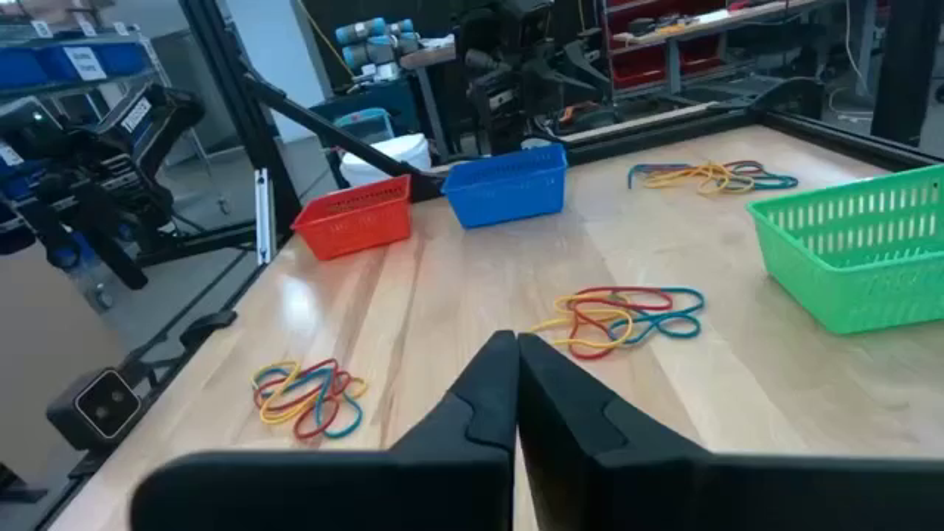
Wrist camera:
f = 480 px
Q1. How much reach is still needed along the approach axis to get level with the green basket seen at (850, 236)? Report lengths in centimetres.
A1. 25.0

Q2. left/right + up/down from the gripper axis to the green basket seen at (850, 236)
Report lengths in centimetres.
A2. right 27.3 / down 4.9

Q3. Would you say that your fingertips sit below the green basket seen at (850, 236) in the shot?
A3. yes

